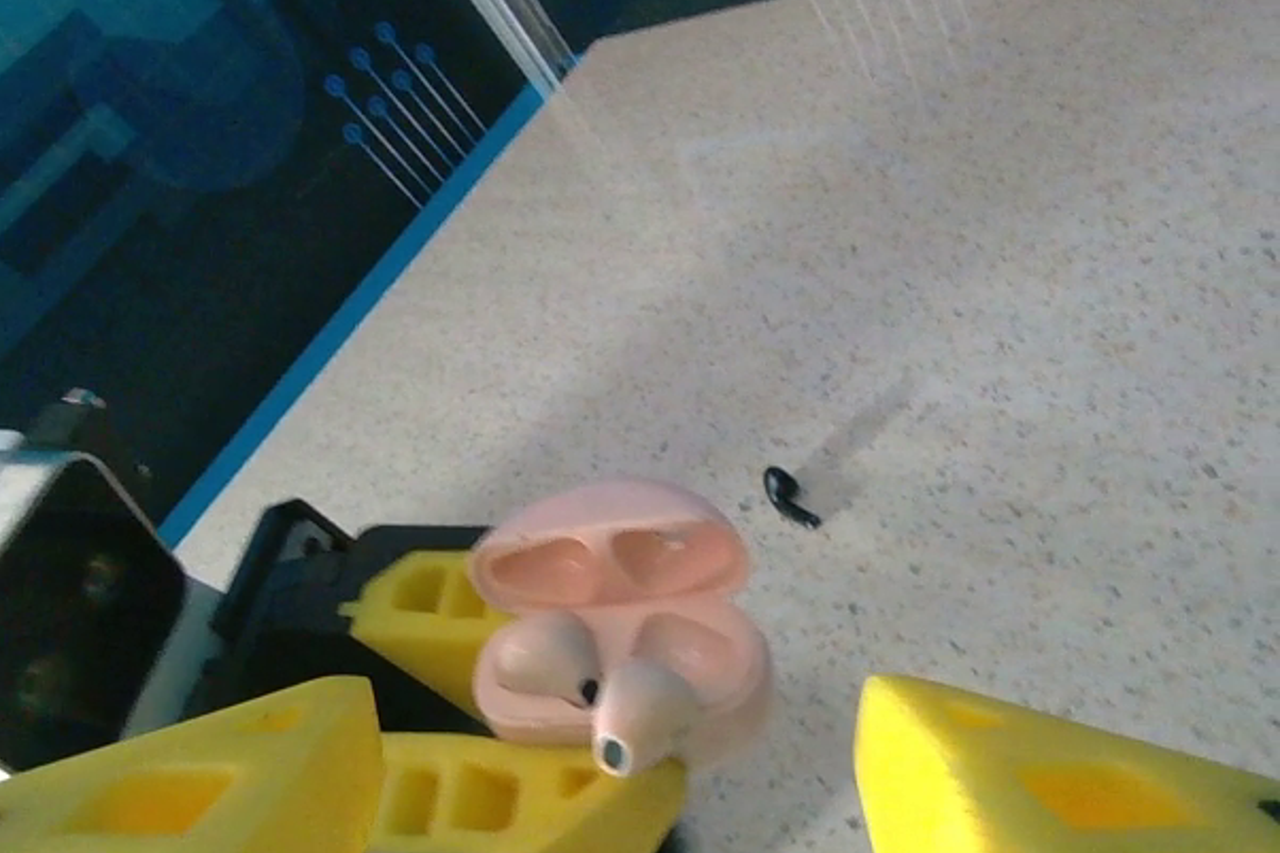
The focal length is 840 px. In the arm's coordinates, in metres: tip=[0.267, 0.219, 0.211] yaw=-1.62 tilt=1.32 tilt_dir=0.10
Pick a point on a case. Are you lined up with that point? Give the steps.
Case: pixel (653, 634)
Going straight down, the gripper lands: below the picture
Offset right in the picture: about -0.009 m
Offset up in the picture: about 0.029 m
Picture right, in the arm's axes = (cos(yaw), sin(yaw)) = (cos(-1.62), sin(-1.62)) = (-0.049, -0.999)
Picture up, in the arm's axes = (-sin(yaw), cos(yaw)) = (0.999, -0.049)
Move = offset right * picture right + offset up * picture up = -0.009 * (-0.049, -0.999) + 0.029 * (0.999, -0.049) = (0.029, 0.008) m
New position = tip + move = (0.267, 0.219) + (0.029, 0.008) = (0.296, 0.227) m
Length of the move = sqrt(0.029^2 + 0.008^2) = 0.030 m
Lined up (within 0.02 m)? 0.030 >= 0.02, so no
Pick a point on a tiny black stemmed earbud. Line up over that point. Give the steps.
Tiny black stemmed earbud: pixel (789, 498)
Going straight down, the gripper lands: below the picture
Offset right in the picture: about -0.029 m
Offset up in the picture: about 0.186 m
Picture right, in the arm's axes = (cos(yaw), sin(yaw)) = (cos(-1.62), sin(-1.62)) = (-0.049, -0.999)
Picture up, in the arm's axes = (-sin(yaw), cos(yaw)) = (0.999, -0.049)
Move = offset right * picture right + offset up * picture up = -0.029 * (-0.049, -0.999) + 0.186 * (0.999, -0.049) = (0.187, 0.020) m
New position = tip + move = (0.267, 0.219) + (0.187, 0.020) = (0.454, 0.239) m
Length of the move = sqrt(0.187^2 + 0.020^2) = 0.188 m
Lined up already (within 0.02 m)? 0.188 >= 0.02, so no
